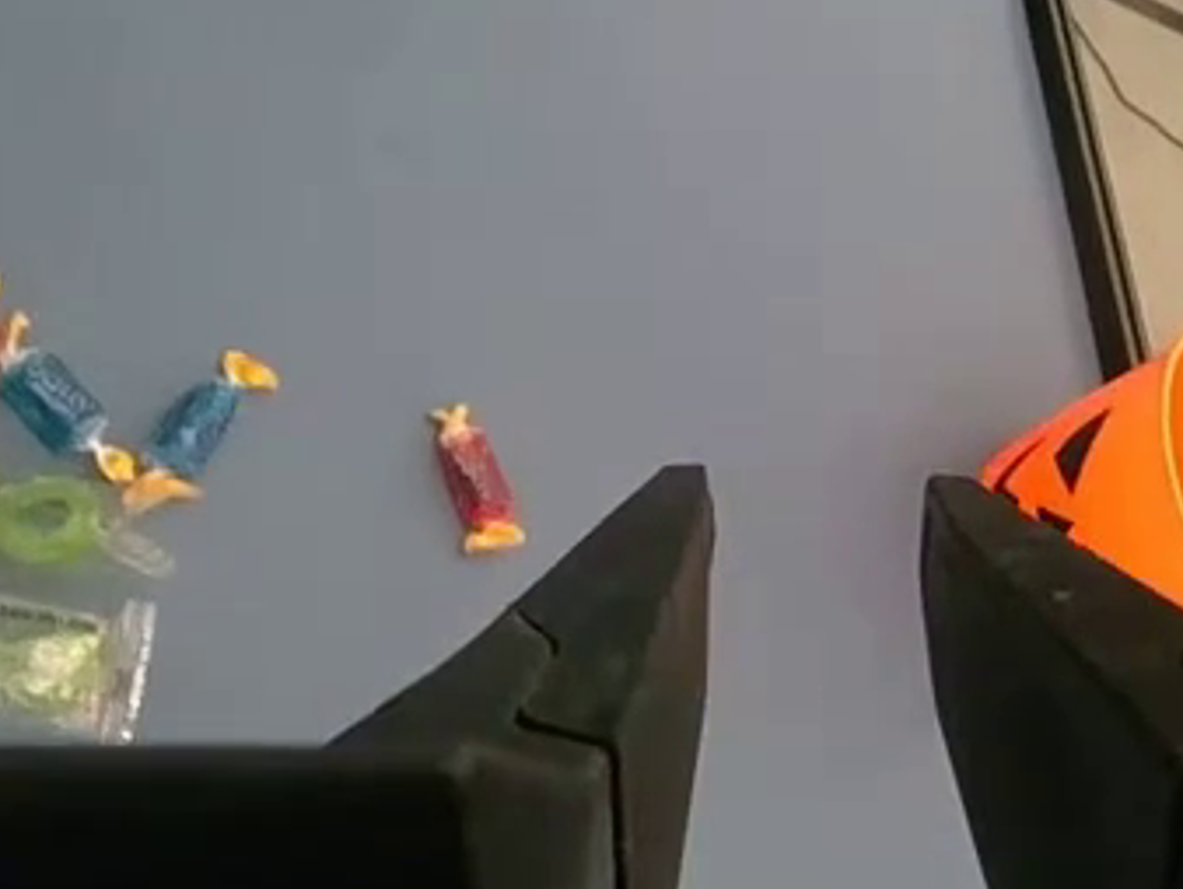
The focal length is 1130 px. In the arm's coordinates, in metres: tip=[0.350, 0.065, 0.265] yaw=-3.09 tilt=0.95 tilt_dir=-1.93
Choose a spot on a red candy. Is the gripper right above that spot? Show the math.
Red candy: pixel (481, 491)
Spot straight below the gripper: (287, 767)
Error right in the picture ≈ 0.047 m
Error up in the picture ≈ 0.088 m
Picture right, in the arm's axes = (cos(yaw), sin(yaw)) = (cos(-3.09), sin(-3.09)) = (-0.999, -0.052)
Picture up, in the arm's axes = (-sin(yaw), cos(yaw)) = (0.052, -0.999)
Move = error right × picture right + error up × picture up = 0.047 × (-0.999, -0.052) + 0.088 × (0.052, -0.999) = (-0.042, -0.090) m
Goal = tip + move = (0.350, 0.065) + (-0.042, -0.090) = (0.308, -0.025) m
Distance to move = √((-0.042)² + (-0.090)²) = 0.099 m
Lined up (within 0.02 m)? 0.099 ≥ 0.02, so no
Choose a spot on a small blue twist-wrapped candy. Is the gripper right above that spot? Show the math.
Small blue twist-wrapped candy: pixel (194, 428)
Spot straight below the gripper: (287, 767)
Error right in the picture ≈ -0.043 m
Error up in the picture ≈ 0.090 m
Picture right, in the arm's axes = (cos(yaw), sin(yaw)) = (cos(-3.09), sin(-3.09)) = (-0.999, -0.052)
Picture up, in the arm's axes = (-sin(yaw), cos(yaw)) = (0.052, -0.999)
Move = error right × picture right + error up × picture up = -0.043 × (-0.999, -0.052) + 0.090 × (0.052, -0.999) = (0.048, -0.088) m
Goal = tip + move = (0.350, 0.065) + (0.048, -0.088) = (0.398, -0.023) m
Distance to move = √(0.048² + (-0.088)²) = 0.100 m
Lined up (within 0.02 m)? 0.100 ≥ 0.02, so no
